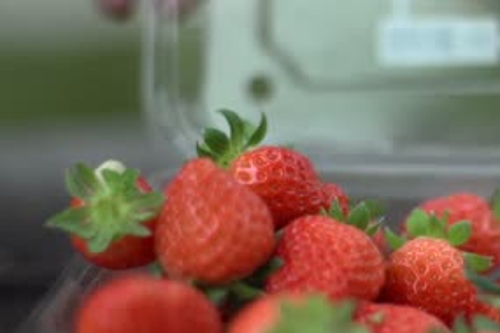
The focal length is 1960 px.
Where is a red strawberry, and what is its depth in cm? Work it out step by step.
Position in the image: (146, 318)
Opposite edges: (78, 319), (218, 318)
Size in the image = √((218 - 78)² + (319 - 318)²) = 140 px
True size ≈ 3.1 cm
Depth = focal length · true size / size in the image = 1960 · 3.1 / 140 = 43.4 cm
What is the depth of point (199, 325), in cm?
43.7
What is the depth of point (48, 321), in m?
0.457
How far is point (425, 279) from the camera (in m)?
0.505
